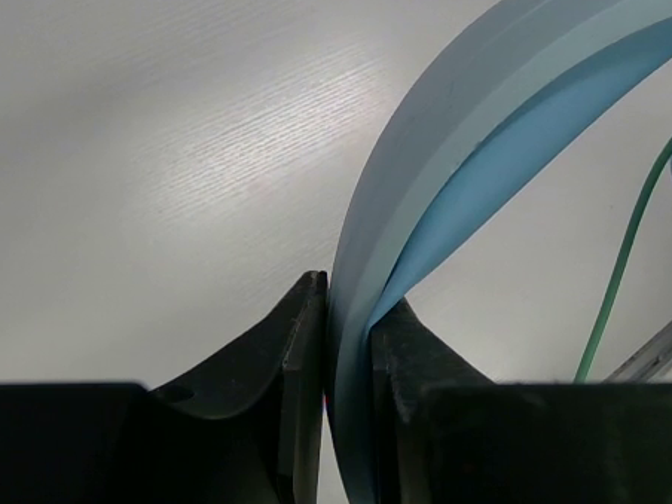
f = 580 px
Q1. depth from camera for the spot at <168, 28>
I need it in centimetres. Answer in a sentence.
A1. The spot at <168, 28> appears at a camera distance of 43.4cm.

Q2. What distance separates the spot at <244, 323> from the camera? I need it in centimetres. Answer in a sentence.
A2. Seen from the camera, the spot at <244, 323> lies at a depth of 41.3cm.

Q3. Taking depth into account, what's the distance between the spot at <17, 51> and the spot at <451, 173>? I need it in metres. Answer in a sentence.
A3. The spot at <451, 173> lies at a distance from the spot at <17, 51> of about 0.410m.

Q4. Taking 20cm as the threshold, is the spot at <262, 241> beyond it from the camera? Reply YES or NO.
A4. YES

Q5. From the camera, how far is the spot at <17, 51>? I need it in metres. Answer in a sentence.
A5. The distance from the camera to the spot at <17, 51> is 0.407m.

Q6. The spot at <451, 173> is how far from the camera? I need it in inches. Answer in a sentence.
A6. In this image, the depth of the spot at <451, 173> is roughly 4.0in.

